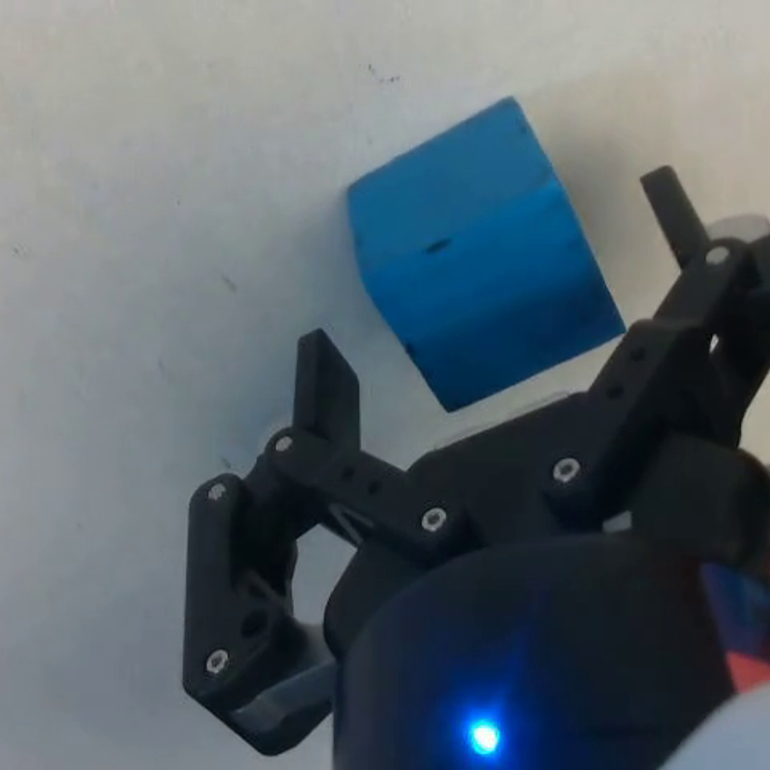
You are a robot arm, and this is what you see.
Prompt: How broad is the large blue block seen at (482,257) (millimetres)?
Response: 49 mm

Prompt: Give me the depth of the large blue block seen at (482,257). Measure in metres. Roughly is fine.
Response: 0.22 m

